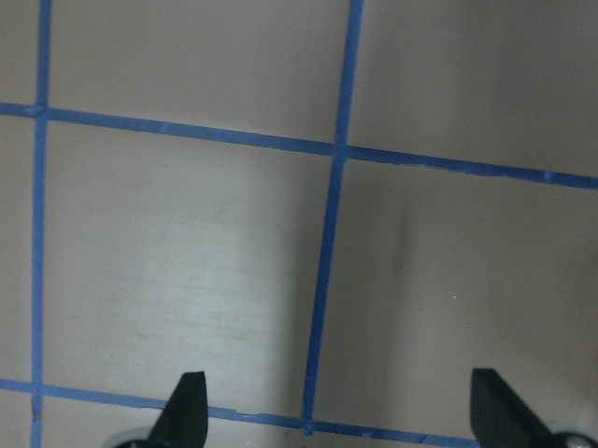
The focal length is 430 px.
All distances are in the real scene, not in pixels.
Estimate the distance that separates point <220, 332> and point <68, 277>.
13.3 centimetres
what is distance of point <220, 332> to the camera
36.1 centimetres
please estimate depth for point <184, 263>
35.3 centimetres
how far is point <233, 336> from point <184, 263> in real life
7.3 centimetres
Which is at less depth: point <438, 40> or point <490, 404>?
point <490, 404>
